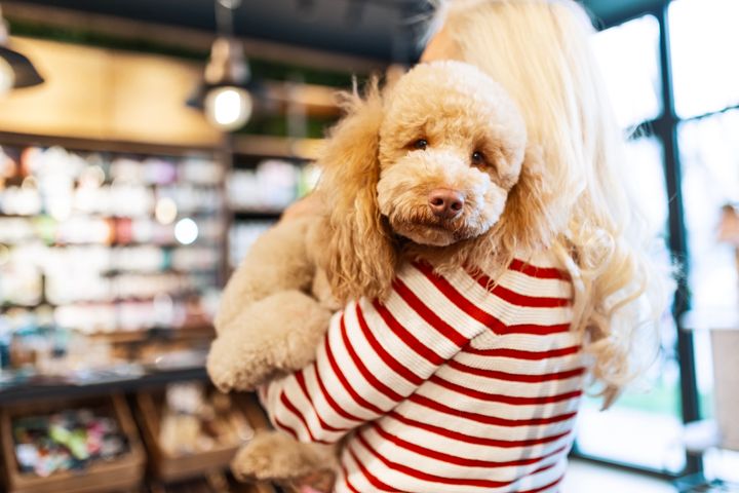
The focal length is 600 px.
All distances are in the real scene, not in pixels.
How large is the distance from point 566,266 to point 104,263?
14.9 ft

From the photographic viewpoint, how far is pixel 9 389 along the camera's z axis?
2.25 m

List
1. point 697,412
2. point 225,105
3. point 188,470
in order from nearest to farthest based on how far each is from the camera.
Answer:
point 188,470 → point 225,105 → point 697,412

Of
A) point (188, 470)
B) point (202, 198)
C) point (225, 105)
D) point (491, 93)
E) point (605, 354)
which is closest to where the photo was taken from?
point (491, 93)

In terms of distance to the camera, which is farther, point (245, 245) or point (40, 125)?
point (245, 245)

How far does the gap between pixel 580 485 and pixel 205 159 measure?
396 centimetres

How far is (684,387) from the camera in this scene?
4293 mm

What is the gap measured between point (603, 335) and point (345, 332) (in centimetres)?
41

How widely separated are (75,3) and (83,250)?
1900 millimetres

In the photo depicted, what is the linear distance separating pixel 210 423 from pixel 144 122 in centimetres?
309

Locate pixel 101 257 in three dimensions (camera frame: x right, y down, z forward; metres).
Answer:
(-2.11, 0.08, 4.73)

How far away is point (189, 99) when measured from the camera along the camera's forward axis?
12.2 ft

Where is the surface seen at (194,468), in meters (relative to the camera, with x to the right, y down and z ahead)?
(-0.74, 0.94, 2.55)

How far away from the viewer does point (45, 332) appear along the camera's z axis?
14.1 feet

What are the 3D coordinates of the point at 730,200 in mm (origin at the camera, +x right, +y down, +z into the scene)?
(2391, -303, 3990)

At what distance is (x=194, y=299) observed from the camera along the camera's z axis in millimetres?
5094

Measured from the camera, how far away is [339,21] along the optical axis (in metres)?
5.40

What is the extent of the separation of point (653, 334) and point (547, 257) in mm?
290

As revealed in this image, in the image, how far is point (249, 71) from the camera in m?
5.73

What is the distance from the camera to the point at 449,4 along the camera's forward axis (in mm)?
1038

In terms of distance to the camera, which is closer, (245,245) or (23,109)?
(23,109)

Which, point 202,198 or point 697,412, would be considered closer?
point 697,412

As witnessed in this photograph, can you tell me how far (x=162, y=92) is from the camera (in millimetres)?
5008
